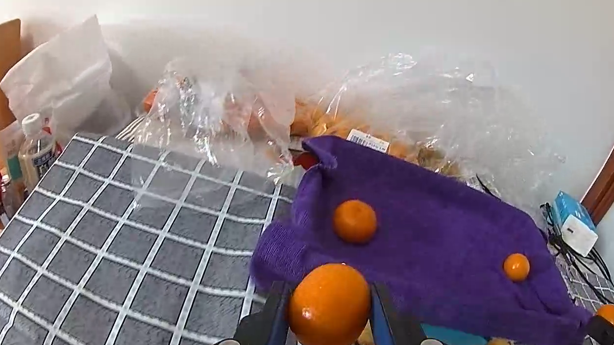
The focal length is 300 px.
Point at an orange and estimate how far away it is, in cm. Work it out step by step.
Location: (329, 305)
Edges: (297, 285), (363, 330)
Size in pixels = sqrt((363 - 297)^2 + (330 - 285)^2) = 80 px
Real size ≈ 2.9 cm
Distance = focal length * real size / size in pixels = 300 * 2.9 / 80 = 10.9 cm
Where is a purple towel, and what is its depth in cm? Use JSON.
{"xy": [444, 239], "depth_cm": 33.1}
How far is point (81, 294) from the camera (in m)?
0.155
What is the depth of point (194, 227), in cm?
24.1
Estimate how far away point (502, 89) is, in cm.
44.3
